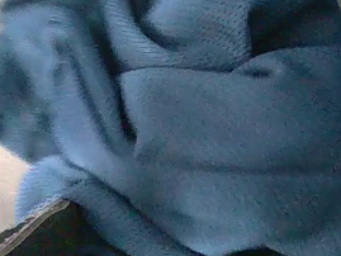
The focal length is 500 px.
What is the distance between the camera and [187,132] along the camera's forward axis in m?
0.115

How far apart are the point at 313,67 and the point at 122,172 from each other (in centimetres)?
5.2

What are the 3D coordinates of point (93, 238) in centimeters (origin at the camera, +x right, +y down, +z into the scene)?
(-2.1, 3.1, 13.8)

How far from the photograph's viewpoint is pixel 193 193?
0.365 ft

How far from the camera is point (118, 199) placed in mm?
127

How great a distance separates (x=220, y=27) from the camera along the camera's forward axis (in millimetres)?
118

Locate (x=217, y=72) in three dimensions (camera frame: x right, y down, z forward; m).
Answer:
(0.011, -0.013, 0.116)

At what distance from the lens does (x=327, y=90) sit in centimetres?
10.7

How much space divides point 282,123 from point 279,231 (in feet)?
0.075

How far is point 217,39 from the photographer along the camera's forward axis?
118 mm

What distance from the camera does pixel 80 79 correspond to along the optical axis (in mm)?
138

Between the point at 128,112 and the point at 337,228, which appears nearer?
the point at 337,228

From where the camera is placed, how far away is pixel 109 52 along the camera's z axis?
0.452 ft

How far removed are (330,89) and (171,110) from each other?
0.037m

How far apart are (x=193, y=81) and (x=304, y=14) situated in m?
0.034

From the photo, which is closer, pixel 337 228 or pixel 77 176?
pixel 337 228

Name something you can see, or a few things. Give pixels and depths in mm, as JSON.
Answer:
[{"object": "bunched navy garment", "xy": [230, 96], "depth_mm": 112}]
